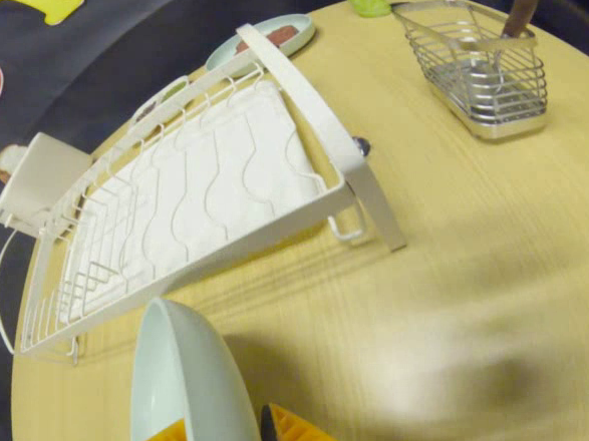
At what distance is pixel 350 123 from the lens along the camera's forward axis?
28.5cm

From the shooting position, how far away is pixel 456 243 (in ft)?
0.621

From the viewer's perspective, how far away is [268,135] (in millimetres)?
325

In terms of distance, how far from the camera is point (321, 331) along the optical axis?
0.671ft

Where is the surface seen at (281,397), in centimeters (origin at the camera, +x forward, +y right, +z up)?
(19.1, -0.5, -13.8)

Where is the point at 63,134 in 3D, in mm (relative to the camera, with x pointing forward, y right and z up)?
(683, -592, 308)

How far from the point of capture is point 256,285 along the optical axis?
0.251 metres

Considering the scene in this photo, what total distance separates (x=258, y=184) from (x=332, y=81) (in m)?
0.168

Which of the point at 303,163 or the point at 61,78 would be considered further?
the point at 61,78

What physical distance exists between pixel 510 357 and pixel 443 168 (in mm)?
150

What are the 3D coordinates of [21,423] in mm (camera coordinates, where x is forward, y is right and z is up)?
(366, -589, -479)

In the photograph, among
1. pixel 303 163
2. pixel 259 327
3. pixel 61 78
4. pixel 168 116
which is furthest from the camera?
pixel 61 78

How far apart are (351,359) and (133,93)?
0.798m

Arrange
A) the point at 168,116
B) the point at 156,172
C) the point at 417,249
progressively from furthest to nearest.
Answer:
the point at 156,172 > the point at 168,116 > the point at 417,249

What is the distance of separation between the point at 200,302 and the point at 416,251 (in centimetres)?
18.8

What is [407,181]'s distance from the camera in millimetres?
228

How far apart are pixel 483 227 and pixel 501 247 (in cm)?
1.9

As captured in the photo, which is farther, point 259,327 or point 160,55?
point 160,55

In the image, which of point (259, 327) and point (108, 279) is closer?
point (259, 327)

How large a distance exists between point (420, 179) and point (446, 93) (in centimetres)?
9.7

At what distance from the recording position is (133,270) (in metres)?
0.320

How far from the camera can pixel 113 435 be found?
22.9 centimetres

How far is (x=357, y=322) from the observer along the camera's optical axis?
0.644 feet
